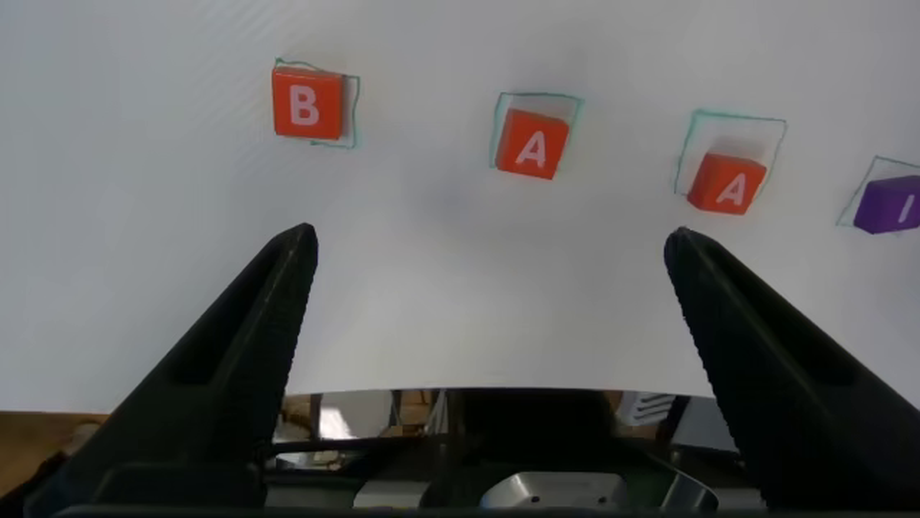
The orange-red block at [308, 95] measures 3.1 cm across.
